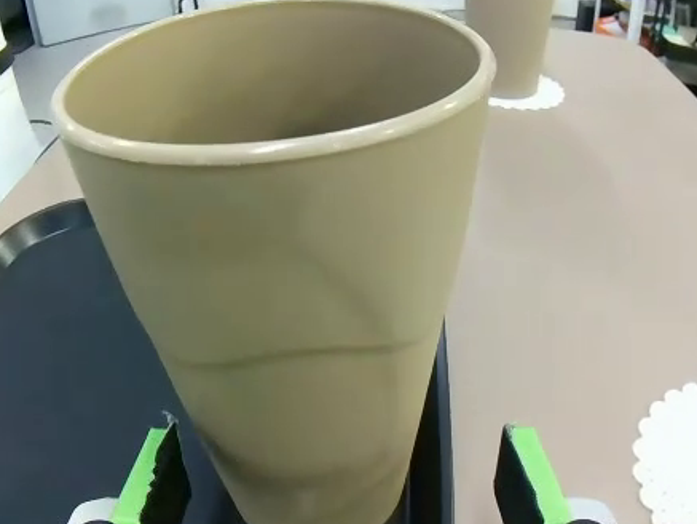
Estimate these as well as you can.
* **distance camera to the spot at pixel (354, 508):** 161 mm.
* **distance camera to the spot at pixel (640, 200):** 349 mm.
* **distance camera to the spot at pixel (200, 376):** 113 mm.
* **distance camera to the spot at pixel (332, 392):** 114 mm.
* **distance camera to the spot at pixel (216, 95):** 143 mm.
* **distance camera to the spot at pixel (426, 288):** 106 mm.
